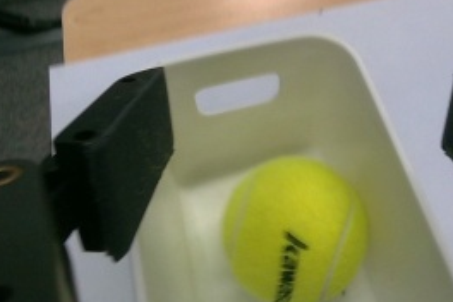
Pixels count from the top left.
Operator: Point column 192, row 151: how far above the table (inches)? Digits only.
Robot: 1.4
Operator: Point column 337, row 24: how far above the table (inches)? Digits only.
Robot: 0.7
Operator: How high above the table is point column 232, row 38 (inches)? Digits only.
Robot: 0.7
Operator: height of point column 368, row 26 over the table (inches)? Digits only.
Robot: 0.7
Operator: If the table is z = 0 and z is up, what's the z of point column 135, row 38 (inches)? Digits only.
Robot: 0.0
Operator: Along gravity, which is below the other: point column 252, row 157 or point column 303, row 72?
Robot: point column 252, row 157
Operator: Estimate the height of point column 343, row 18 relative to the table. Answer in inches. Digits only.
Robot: 0.7
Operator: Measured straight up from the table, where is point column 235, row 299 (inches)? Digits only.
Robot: 0.0
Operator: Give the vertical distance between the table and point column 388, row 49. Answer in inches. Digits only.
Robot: 0.6
